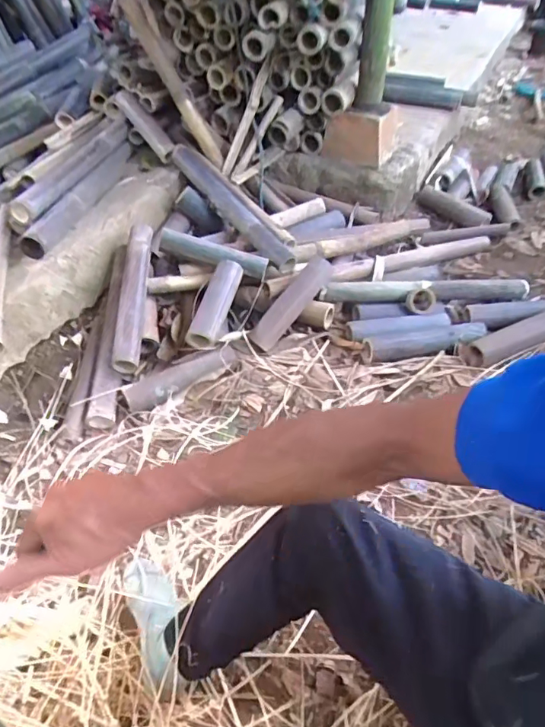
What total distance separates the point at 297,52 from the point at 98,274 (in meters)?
0.975

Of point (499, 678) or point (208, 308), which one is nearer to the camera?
point (499, 678)

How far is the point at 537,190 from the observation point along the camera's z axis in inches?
91.10

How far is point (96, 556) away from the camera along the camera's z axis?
1.374 ft

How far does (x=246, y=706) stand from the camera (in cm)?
85.2

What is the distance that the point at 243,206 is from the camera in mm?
1700

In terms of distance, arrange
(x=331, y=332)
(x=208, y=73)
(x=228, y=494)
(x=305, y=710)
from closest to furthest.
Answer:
(x=228, y=494) < (x=305, y=710) < (x=331, y=332) < (x=208, y=73)

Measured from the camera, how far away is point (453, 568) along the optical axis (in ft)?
1.939

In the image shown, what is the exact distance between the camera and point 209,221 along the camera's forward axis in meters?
1.752

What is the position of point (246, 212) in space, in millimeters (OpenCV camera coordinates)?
(-87, -502, 1682)

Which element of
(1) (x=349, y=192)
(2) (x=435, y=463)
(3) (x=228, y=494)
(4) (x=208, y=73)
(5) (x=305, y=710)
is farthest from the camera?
(1) (x=349, y=192)

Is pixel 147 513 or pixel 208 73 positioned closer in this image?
pixel 147 513

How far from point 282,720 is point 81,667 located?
1.130 feet

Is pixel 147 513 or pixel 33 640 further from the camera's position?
pixel 33 640

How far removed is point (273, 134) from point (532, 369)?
5.801 ft

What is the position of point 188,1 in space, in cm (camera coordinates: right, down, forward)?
(-24.9, -106.8, 149.7)

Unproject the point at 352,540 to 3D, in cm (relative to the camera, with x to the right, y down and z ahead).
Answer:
(9.8, 21.7, 62.1)

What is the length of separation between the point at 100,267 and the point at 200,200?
0.418m

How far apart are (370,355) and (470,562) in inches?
24.13

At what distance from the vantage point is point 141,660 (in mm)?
868

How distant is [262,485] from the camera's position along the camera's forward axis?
43.9 centimetres

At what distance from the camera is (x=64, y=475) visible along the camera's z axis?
1.221 metres

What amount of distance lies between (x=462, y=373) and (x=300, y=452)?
3.589ft
